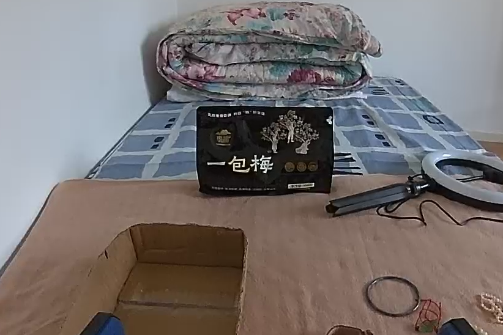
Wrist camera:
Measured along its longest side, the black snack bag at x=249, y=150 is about 23 centimeters.
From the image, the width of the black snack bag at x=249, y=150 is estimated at 15 centimeters.
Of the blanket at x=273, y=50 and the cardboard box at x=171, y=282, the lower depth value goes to the cardboard box.
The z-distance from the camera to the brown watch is 40 centimeters.
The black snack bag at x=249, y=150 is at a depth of 63 centimeters.
